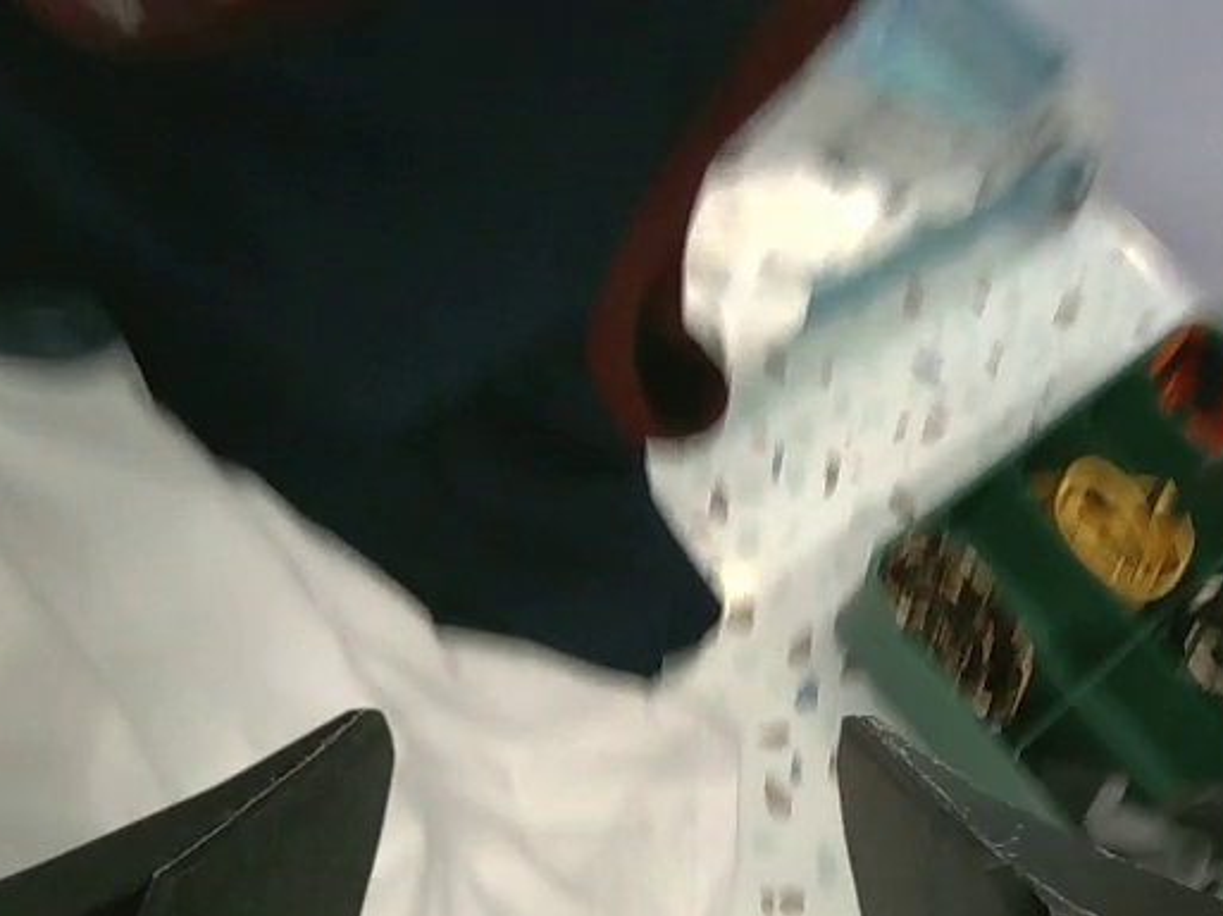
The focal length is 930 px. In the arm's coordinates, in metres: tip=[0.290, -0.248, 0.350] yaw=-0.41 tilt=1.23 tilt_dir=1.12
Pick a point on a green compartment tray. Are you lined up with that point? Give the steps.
Green compartment tray: at (1112, 702)
Spot straight below the gripper: (544, 886)
Offset right in the picture ~ 0.305 m
Offset up in the picture ~ 0.098 m
Picture right, in the arm's axes = (cos(yaw), sin(yaw)) = (cos(-0.41), sin(-0.41)) = (0.917, -0.399)
Picture up, in the arm's axes = (-sin(yaw), cos(yaw)) = (0.399, 0.917)
Move = offset right * picture right + offset up * picture up = 0.305 * (0.917, -0.399) + 0.098 * (0.399, 0.917) = (0.319, -0.032) m
New position = tip + move = (0.290, -0.248) + (0.319, -0.032) = (0.609, -0.280) m
Distance to move = sqrt(0.319**2 + (-0.032)**2) = 0.321 m
Lined up (within 0.02 m)? 0.321 >= 0.02, so no
